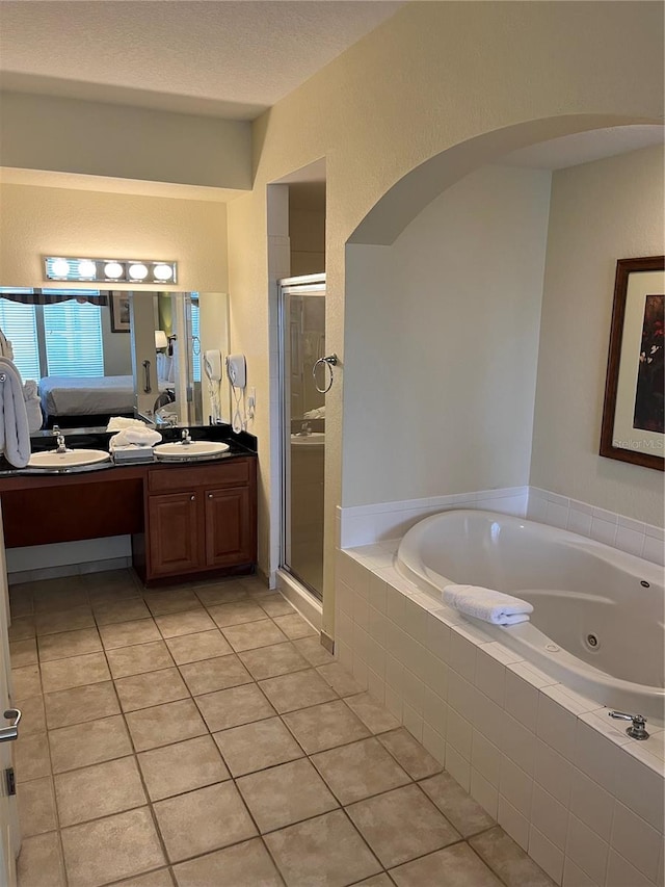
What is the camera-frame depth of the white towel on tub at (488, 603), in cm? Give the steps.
Edge pixels: (442, 592), (529, 617)
Real size parallel to the image plane ≈ 31.1 cm
Size in the image = √((529 − 442)² + (617 − 592)²) = 91 px
Focal length ≈ 680 px
Distance = focal length × real size ÷ size in the image = 680 × 31.1 ÷ 91 = 232.4 cm
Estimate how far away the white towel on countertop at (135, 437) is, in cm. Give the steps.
Edge pixels: (109, 440), (161, 437)
Real size parallel to the image plane ≈ 29.8 cm
Size in the image = √((161 − 109)² + (440 − 437)²) = 52 px
Distance = focal length × real size ÷ size in the image = 680 × 29.8 ÷ 52 = 389.7 cm
